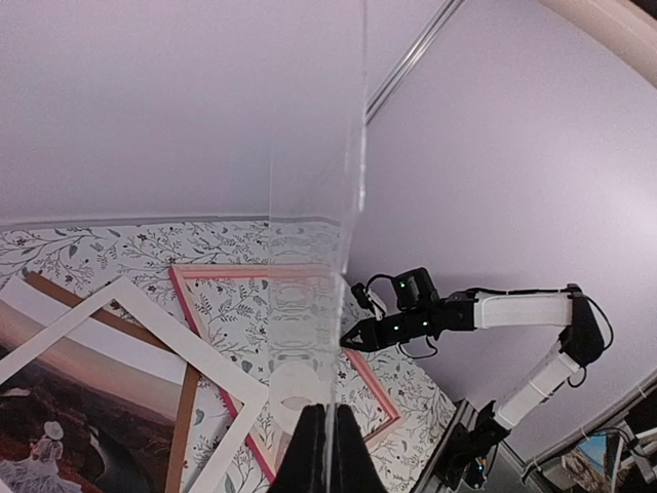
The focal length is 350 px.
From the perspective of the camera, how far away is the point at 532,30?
25.88 inches

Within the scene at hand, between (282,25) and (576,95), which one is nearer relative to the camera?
(282,25)

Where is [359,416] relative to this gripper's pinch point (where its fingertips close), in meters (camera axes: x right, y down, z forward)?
(0.064, 0.274, 0.501)

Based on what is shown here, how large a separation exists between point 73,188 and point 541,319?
0.83 m

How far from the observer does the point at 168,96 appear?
1.677 feet

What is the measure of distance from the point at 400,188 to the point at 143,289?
664 mm

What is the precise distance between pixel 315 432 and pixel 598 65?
3.084 ft

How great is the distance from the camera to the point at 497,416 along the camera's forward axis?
0.56 meters

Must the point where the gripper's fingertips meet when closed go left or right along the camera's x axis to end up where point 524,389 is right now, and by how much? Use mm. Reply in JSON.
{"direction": "right", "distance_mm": 364}

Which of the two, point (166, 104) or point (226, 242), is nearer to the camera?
point (166, 104)

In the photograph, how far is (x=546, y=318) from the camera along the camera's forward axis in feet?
1.64

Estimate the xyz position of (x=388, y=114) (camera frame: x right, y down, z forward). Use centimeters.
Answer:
(17.4, -34.6, 90.4)

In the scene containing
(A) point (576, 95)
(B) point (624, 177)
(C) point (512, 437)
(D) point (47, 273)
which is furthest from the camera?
(C) point (512, 437)

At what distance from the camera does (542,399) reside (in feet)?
1.67

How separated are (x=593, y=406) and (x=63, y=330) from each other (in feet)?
3.59

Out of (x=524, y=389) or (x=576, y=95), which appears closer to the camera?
(x=524, y=389)

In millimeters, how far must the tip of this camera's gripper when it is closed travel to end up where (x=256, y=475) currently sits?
415

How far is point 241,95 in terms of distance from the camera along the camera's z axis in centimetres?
61.6

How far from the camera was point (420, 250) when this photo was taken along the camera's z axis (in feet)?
2.90

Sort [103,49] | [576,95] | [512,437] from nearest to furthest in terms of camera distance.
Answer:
[103,49]
[576,95]
[512,437]

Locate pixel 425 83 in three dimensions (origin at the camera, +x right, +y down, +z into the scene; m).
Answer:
(0.266, -0.417, 0.838)

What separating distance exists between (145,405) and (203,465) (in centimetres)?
10.9

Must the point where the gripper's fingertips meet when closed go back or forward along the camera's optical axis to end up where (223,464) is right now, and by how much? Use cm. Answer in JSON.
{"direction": "forward", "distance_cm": 28.9}

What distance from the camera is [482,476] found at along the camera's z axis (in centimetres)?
60.9

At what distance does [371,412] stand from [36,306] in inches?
23.64

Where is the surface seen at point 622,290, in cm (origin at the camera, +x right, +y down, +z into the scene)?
(67.9, 11.1, 59.3)

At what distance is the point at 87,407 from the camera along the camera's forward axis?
0.33 meters
